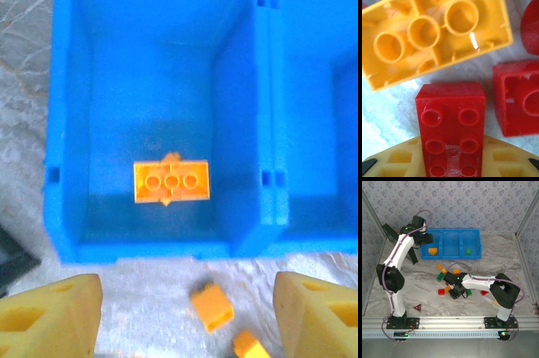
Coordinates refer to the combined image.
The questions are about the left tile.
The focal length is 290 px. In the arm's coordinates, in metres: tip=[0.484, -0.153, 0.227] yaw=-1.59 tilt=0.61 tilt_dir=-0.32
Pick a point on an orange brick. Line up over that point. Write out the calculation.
Orange brick: at (170, 182)
Going straight down, the gripper lands at: (149, 245)
Gap right in the image ≈ 0.017 m
Gap up in the image ≈ 0.052 m
Image right, in the arm's axes = (cos(yaw), sin(yaw)) = (cos(-1.59), sin(-1.59)) = (-0.019, -1.000)
Image up, in the arm's axes = (-sin(yaw), cos(yaw)) = (1.000, -0.019)
Move = gap right × image right + gap up × image up = 0.017 × (-0.019, -1.000) + 0.052 × (1.000, -0.019) = (0.052, -0.018) m
Target = tip + move = (0.484, -0.153) + (0.052, -0.018) = (0.536, -0.171) m
Length of the move = √(0.052² + (-0.018)²) = 0.055 m
Lined up already (within 0.02 m)? 0.055 ≥ 0.02, so no
